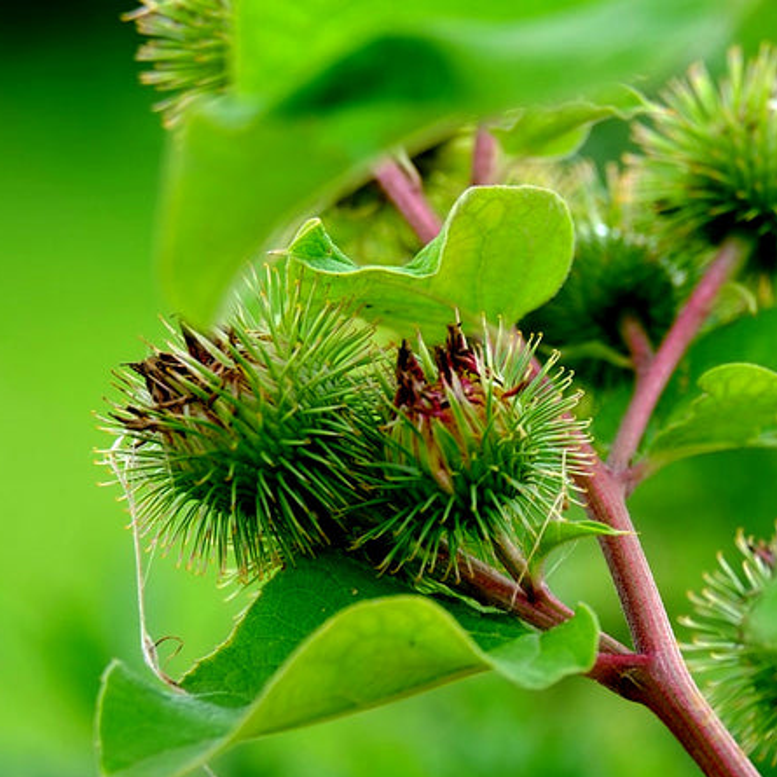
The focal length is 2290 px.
- Tell me how far into the scene the bud cluster at pixel 339,439 sits, measured from the camera. In cm, please. Digits only.
= 25.3
- Looking at the picture, what's the actual width of the seed head at pixel 252,432 in cm? Digits only.
= 2.8
- Tell me how far into the scene the reddish stem at pixel 666,655 sits, measured from the camera. In cm, please. Digits only.
= 24.3
- Is it the green leaf at pixel 318,666 or the seed head at pixel 252,432 that's closer to the camera?
= green leaf
